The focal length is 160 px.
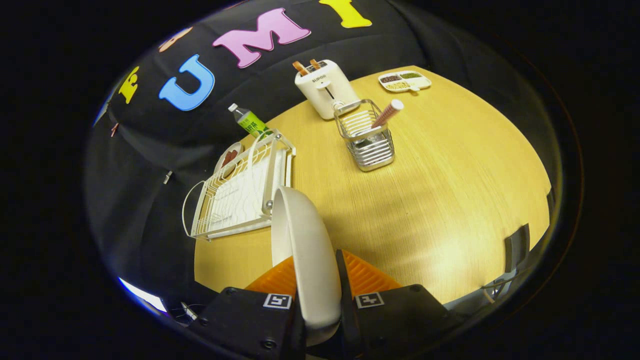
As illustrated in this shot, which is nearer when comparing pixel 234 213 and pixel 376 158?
pixel 376 158

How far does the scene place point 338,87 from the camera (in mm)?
326

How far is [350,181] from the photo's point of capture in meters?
0.291

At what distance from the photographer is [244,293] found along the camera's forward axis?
2.44 inches

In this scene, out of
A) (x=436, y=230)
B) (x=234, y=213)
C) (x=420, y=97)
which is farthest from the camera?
(x=234, y=213)

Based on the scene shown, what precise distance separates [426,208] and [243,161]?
21.26 inches

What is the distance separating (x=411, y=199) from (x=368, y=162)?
9.7 centimetres

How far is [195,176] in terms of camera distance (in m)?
0.828

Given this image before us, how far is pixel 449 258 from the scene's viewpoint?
145mm

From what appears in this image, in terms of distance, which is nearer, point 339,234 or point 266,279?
point 266,279

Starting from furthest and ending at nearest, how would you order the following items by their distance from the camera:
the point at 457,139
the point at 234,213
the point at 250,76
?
the point at 250,76 > the point at 234,213 > the point at 457,139

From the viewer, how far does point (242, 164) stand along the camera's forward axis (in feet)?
1.613

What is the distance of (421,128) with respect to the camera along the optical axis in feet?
0.866

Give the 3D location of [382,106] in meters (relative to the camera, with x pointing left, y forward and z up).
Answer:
(-0.147, 0.348, 0.230)

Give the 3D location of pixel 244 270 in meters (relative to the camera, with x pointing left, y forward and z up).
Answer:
(0.188, 0.303, -0.225)

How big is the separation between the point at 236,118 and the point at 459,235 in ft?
2.047

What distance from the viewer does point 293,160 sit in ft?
1.353

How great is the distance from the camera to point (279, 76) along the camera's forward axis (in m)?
0.511

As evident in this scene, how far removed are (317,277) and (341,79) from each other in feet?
1.388

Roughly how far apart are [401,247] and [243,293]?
200mm

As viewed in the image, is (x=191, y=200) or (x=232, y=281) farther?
(x=191, y=200)

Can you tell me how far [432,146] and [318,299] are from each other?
29.7 centimetres

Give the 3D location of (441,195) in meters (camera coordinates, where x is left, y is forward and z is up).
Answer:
(-0.170, 0.193, -0.015)
